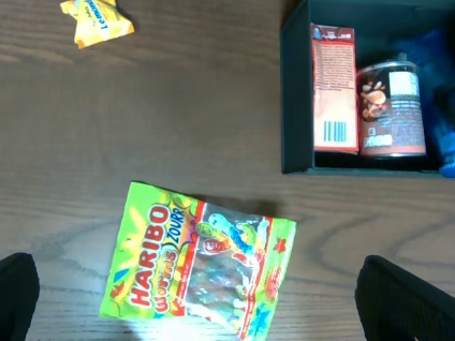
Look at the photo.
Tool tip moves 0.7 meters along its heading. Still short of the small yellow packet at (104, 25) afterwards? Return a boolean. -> false
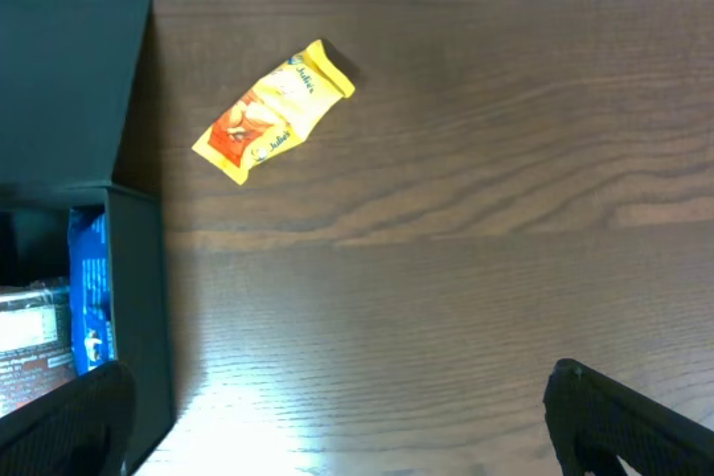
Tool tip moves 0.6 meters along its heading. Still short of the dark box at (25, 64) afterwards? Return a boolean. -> false
